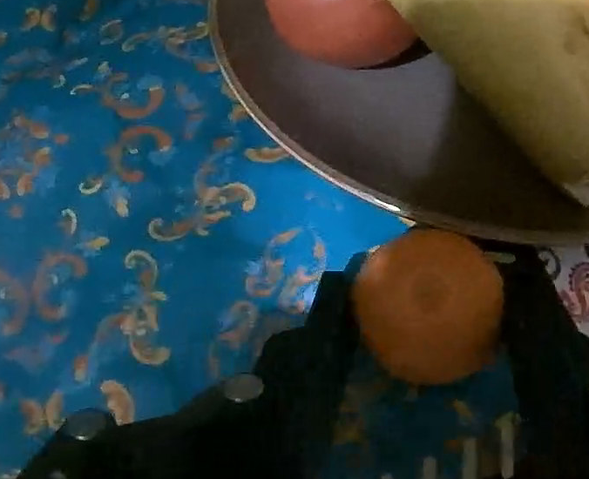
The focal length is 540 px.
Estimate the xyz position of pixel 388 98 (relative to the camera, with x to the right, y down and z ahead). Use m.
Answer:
(0.027, -0.042, 0.153)

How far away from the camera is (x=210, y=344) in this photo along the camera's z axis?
0.131 metres

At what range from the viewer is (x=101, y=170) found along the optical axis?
152mm

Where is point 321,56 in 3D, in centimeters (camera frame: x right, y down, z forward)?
(0.6, -5.1, 14.3)

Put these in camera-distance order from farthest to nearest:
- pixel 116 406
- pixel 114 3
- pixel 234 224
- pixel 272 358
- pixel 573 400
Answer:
pixel 114 3 → pixel 234 224 → pixel 116 406 → pixel 272 358 → pixel 573 400

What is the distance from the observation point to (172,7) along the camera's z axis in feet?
0.614

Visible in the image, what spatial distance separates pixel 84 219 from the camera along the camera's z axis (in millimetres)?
147

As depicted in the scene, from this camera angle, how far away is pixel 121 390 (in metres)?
0.125

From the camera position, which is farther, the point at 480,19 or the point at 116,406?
the point at 116,406

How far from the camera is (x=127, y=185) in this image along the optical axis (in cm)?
15.1

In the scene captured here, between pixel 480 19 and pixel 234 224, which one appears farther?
pixel 234 224

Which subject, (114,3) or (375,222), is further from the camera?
(114,3)

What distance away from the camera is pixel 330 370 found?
9.5 centimetres

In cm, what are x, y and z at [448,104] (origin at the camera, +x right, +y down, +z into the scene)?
(4.6, -4.0, 15.2)

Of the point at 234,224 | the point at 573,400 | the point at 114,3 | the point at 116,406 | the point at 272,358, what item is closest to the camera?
the point at 573,400

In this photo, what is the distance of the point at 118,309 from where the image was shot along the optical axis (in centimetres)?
13.6

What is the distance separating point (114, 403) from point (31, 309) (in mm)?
37

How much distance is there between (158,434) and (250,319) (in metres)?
0.058

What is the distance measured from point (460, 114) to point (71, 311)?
0.125 metres

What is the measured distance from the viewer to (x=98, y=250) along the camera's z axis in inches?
5.66

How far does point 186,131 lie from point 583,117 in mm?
112

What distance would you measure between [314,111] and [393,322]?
66mm

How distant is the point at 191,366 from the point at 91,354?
2.8 centimetres
